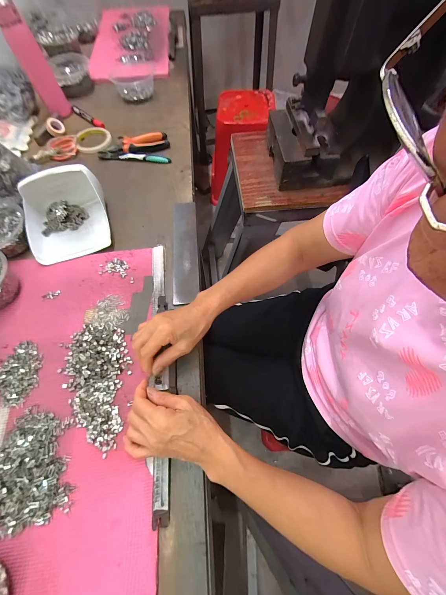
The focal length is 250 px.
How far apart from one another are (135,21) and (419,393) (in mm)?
1420

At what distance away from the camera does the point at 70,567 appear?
0.948 feet

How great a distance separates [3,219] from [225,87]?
1.864 m

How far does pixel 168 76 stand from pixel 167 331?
926 millimetres

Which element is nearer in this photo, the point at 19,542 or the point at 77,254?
the point at 19,542

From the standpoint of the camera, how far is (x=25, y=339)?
1.348ft

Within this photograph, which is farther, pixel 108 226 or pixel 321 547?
pixel 108 226

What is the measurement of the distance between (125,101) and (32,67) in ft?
0.722

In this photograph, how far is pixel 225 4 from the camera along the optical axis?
1.081m

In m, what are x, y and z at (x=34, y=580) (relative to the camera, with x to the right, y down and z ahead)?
(-0.218, 0.326, 0.284)

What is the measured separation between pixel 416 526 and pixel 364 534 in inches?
3.05

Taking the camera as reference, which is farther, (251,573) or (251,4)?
(251,4)

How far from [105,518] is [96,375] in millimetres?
178

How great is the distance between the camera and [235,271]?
417 mm

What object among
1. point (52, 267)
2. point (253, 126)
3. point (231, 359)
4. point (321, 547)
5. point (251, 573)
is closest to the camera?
point (321, 547)

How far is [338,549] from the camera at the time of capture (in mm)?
264

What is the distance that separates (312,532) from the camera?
10.62 inches

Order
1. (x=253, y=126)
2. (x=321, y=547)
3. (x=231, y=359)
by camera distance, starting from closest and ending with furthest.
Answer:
(x=321, y=547)
(x=231, y=359)
(x=253, y=126)

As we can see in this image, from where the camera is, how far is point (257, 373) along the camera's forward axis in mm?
577

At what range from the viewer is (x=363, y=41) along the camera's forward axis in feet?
1.291

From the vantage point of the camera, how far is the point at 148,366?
1.151 ft

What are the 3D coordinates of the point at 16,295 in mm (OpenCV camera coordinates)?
(-372, -4, 443)

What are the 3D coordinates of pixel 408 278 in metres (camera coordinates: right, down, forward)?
(0.177, -0.019, 0.235)
